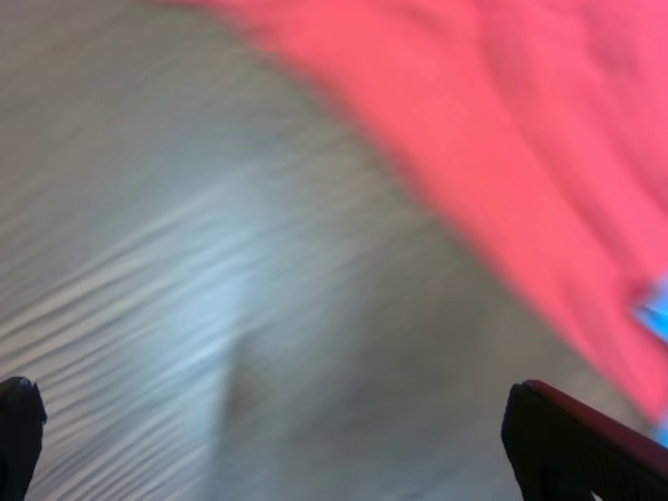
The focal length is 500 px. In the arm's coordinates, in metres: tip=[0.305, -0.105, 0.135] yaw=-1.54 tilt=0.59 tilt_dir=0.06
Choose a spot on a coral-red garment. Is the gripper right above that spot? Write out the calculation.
Coral-red garment: at (517, 63)
Spot straight below the gripper: (280, 346)
Offset right in the image: about 0.120 m
Offset up in the image: about 0.142 m
Image right, in the arm's axes = (cos(yaw), sin(yaw)) = (cos(-1.54), sin(-1.54)) = (0.031, -1.000)
Image up, in the arm's axes = (-sin(yaw), cos(yaw)) = (1.000, 0.031)
Move = offset right * image right + offset up * image up = 0.120 * (0.031, -1.000) + 0.142 * (1.000, 0.031) = (0.146, -0.116) m
Target = tip + move = (0.305, -0.105) + (0.146, -0.116) = (0.451, -0.221) m
Distance to move = sqrt(0.146^2 + (-0.116)^2) = 0.186 m
Lined up (within 0.02 m)? 0.186 >= 0.02, so no
